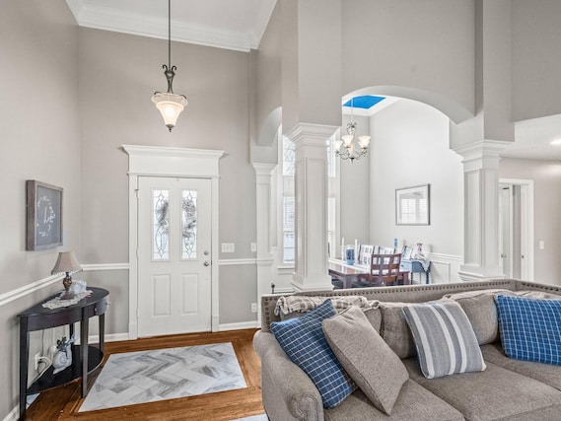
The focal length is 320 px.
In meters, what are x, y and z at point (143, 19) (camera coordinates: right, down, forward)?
(-1.60, -2.23, 3.70)

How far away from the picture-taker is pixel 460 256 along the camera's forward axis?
4.85m

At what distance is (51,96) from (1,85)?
82 cm

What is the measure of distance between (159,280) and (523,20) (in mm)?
4678

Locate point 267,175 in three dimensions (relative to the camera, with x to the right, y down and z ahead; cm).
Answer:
(-18, -46, 427)

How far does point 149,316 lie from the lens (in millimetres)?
3783

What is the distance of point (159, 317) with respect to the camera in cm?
382

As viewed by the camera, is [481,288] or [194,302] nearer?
[481,288]

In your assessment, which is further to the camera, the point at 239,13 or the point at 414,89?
the point at 239,13

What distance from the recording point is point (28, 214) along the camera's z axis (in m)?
2.41

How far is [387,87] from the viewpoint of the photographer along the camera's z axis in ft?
9.71

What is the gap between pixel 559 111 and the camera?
3.03 meters

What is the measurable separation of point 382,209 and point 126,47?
5.18 m

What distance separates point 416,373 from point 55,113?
11.9ft

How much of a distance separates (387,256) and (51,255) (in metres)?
4.04

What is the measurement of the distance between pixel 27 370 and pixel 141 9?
365 centimetres

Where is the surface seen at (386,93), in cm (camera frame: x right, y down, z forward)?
(100, -111, 308)

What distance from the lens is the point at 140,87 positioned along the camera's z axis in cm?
379

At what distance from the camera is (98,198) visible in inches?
143

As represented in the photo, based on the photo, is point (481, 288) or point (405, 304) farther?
point (481, 288)

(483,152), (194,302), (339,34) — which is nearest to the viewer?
(339,34)

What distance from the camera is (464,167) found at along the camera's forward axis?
3.39 meters

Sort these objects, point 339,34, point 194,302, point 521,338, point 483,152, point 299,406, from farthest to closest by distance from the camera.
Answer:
point 194,302, point 483,152, point 339,34, point 521,338, point 299,406
